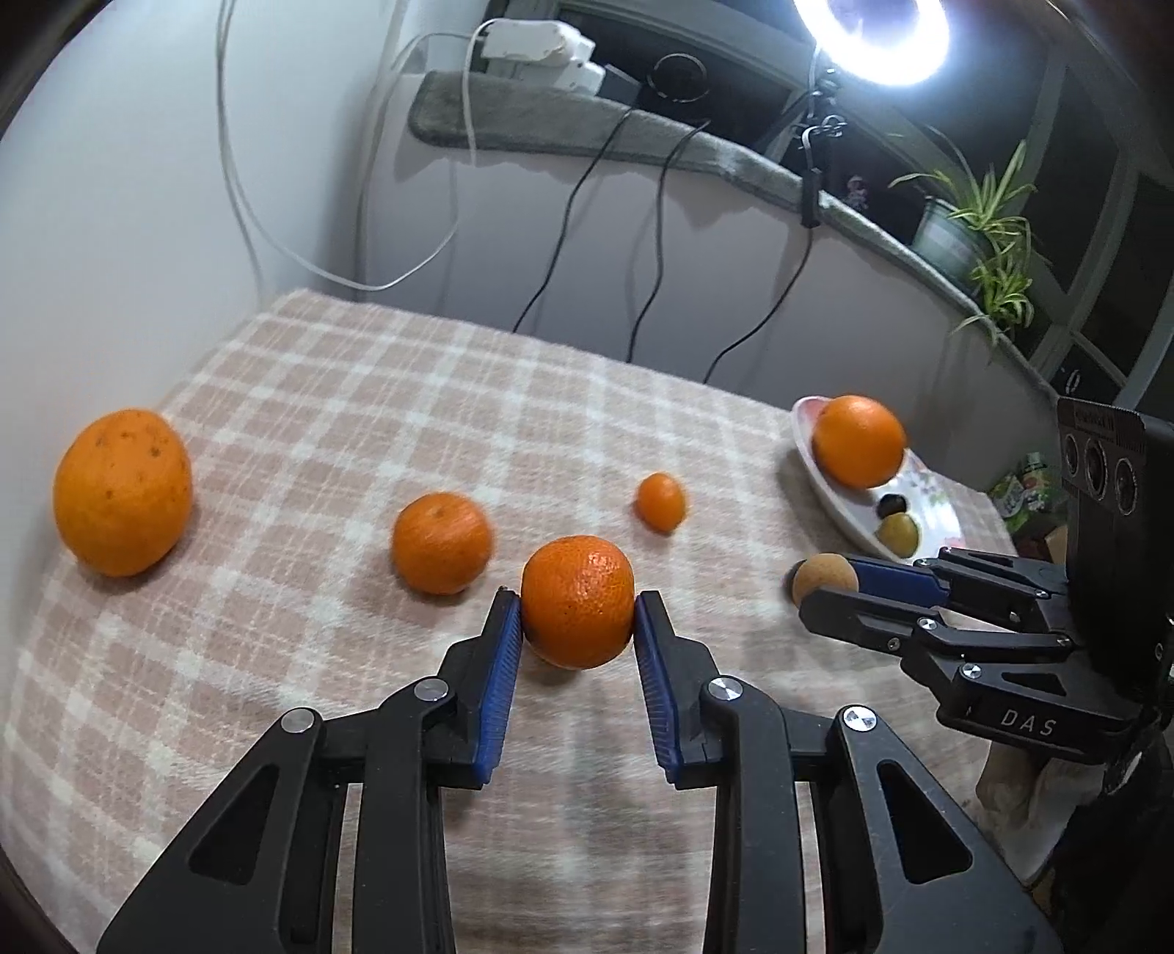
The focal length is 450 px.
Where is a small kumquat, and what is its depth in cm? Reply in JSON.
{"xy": [660, 501], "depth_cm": 21.5}
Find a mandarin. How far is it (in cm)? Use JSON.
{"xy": [578, 599], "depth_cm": 10.9}
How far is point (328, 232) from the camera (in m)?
0.339
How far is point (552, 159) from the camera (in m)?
0.357
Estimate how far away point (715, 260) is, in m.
0.432
